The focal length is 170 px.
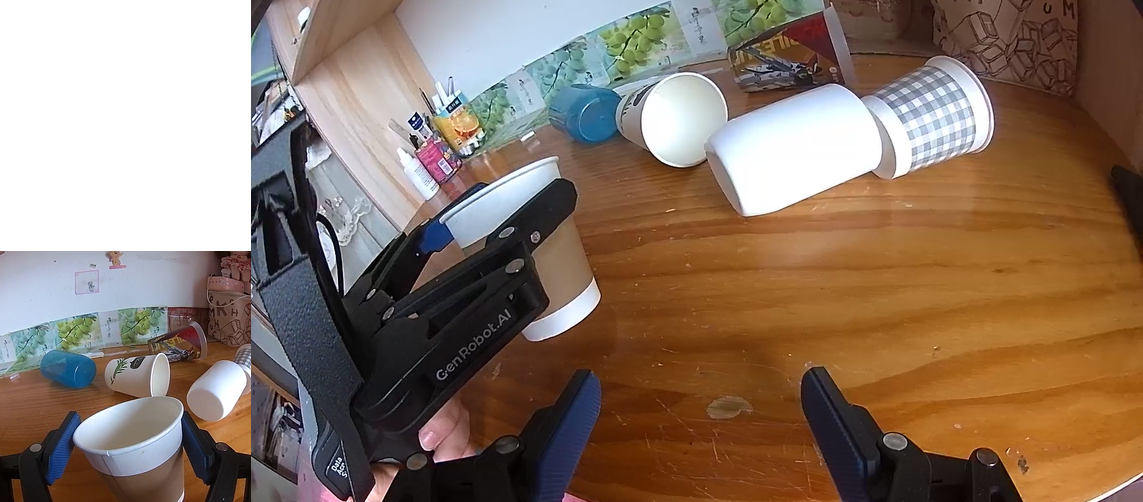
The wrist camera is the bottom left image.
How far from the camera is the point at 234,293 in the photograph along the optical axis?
0.352m

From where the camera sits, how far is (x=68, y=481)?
0.454 feet

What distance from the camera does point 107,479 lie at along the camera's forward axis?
8.2cm

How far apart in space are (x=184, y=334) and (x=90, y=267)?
0.329 metres

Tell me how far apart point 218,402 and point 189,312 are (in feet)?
1.406

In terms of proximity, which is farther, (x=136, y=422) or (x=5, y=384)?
(x=5, y=384)

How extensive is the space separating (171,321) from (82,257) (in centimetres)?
34.2

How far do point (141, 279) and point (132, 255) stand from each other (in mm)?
81

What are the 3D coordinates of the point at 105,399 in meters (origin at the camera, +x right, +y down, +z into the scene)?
(-0.032, 0.037, 0.263)

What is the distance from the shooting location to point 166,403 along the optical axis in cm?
11.3

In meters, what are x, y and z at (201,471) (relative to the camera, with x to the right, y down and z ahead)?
(0.038, 0.048, 0.067)

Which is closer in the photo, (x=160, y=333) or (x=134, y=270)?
(x=134, y=270)

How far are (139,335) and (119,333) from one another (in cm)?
6.1

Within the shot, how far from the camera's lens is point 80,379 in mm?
276

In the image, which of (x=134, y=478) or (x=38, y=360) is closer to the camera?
(x=134, y=478)

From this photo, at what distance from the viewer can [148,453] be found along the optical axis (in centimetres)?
7.2

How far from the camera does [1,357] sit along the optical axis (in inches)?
18.37

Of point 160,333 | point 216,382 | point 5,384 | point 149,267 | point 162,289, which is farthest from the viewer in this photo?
point 160,333

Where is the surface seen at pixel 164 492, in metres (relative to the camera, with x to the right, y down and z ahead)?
(0.024, 0.073, 0.084)

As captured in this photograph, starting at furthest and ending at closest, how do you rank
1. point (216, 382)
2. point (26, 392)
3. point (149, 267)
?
point (149, 267) → point (26, 392) → point (216, 382)

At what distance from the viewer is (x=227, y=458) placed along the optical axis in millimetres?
62

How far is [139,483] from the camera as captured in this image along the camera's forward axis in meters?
0.077

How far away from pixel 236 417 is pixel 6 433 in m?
0.340
